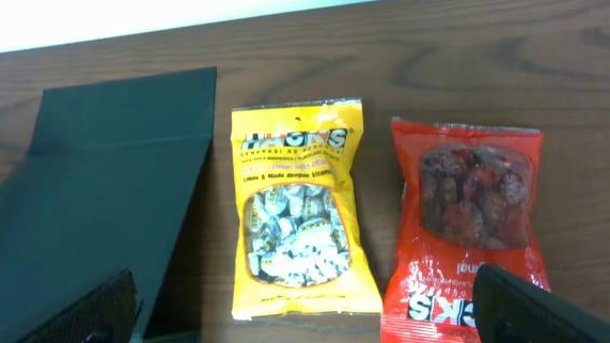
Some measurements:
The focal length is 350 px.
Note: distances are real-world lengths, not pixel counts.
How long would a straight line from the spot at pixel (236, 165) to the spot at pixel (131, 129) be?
5.2 inches
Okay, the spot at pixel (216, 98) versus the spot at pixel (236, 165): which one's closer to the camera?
The spot at pixel (236, 165)
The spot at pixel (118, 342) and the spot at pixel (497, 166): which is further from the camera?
The spot at pixel (497, 166)
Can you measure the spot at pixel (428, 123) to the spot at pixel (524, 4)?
6.5 inches
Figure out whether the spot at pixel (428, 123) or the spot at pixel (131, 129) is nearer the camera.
The spot at pixel (428, 123)
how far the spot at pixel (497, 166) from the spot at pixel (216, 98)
9.9 inches
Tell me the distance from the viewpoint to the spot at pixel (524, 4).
12.7 inches
